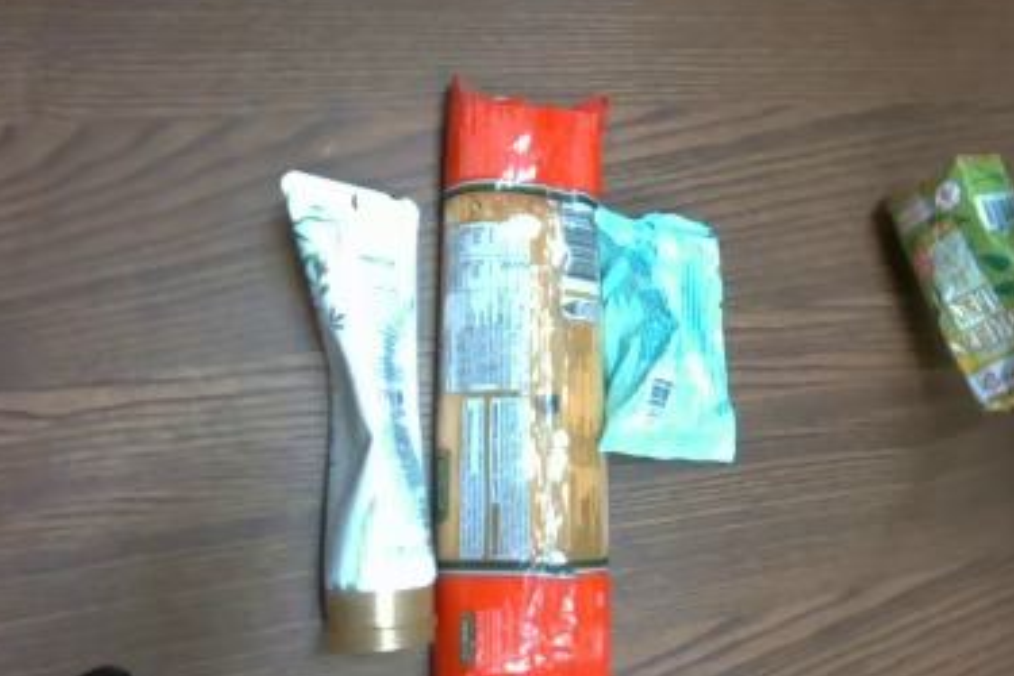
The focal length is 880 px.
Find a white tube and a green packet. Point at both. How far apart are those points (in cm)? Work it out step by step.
White tube: at (358, 228), depth ≈ 39.9 cm
Green packet: at (977, 258), depth ≈ 46.9 cm
Gap across the image ≈ 31.3 cm
Depth gap = 46.9 − 39.9 = 7.0 cm
Distance = √(gap across the image² + depth gap²) = √(31.3² + 7.0²) = 32.1 cm
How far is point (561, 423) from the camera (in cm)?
41.6
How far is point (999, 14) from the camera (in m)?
0.579
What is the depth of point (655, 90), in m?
0.495
